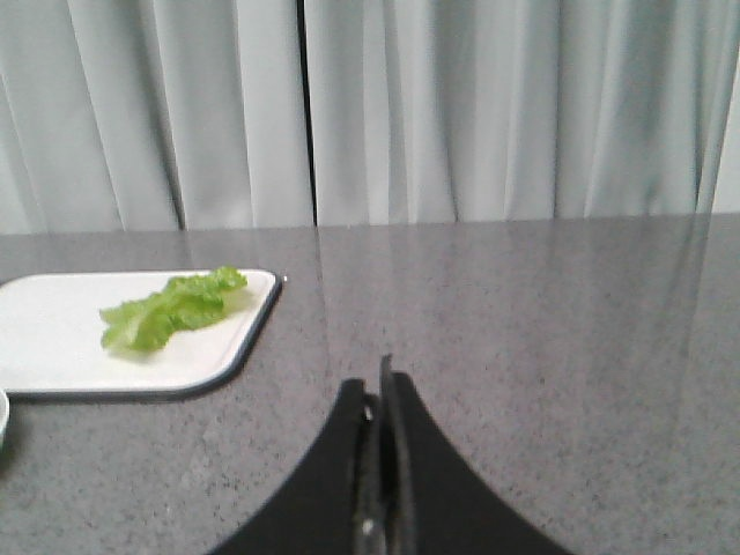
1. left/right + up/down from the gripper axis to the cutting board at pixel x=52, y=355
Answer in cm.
26.6 to the left, 16.8 down
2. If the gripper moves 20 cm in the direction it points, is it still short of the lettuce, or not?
yes
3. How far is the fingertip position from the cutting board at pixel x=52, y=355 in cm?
44.9
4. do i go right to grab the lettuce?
no
